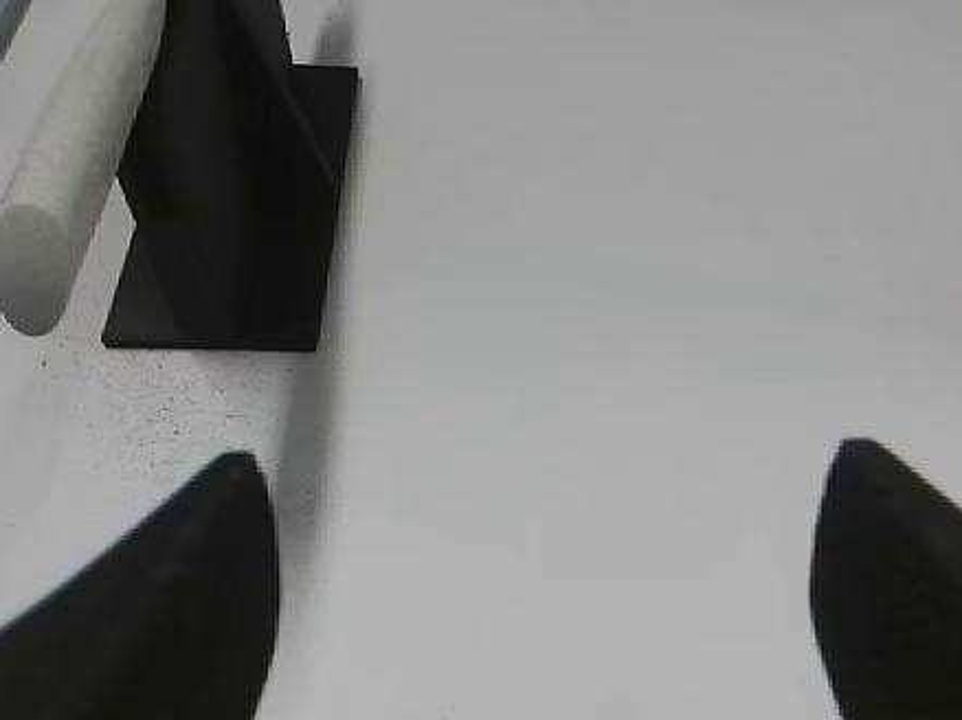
How far sideways must you move the gripper to be aligned with the handle? Answer: 11.3 cm to the left
